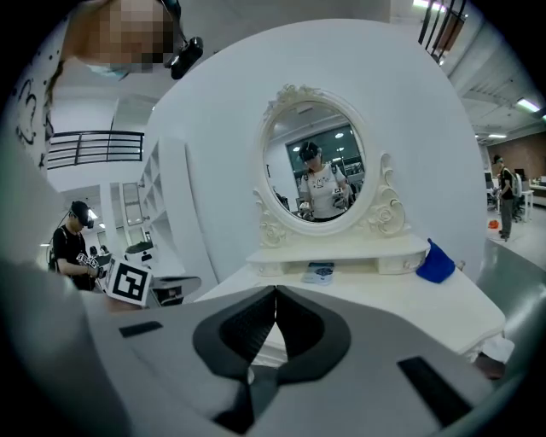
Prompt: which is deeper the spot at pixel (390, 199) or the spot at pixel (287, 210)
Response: The spot at pixel (287, 210)

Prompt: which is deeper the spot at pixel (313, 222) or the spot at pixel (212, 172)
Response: The spot at pixel (212, 172)

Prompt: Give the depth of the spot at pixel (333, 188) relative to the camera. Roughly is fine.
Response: 52 cm

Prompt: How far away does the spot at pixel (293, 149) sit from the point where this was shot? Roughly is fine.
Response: 56 cm

